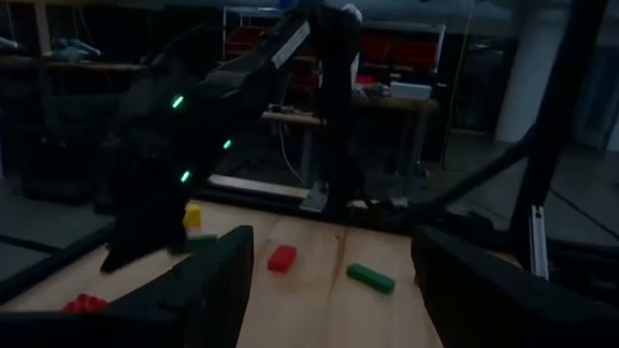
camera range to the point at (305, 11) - 529mm
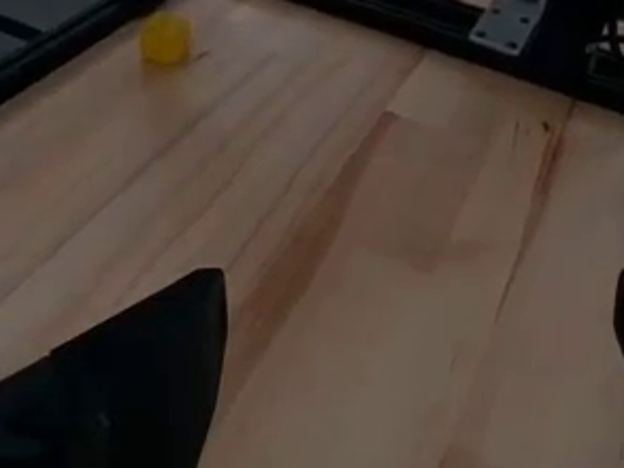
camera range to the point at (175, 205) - 468mm
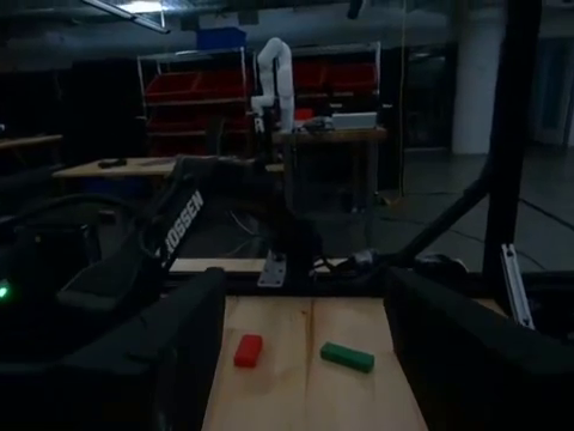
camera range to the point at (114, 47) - 4429mm
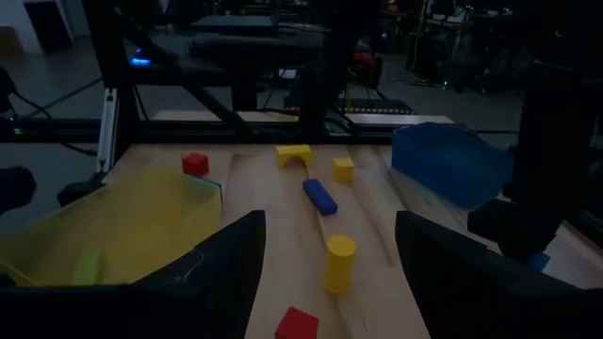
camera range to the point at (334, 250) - 305mm
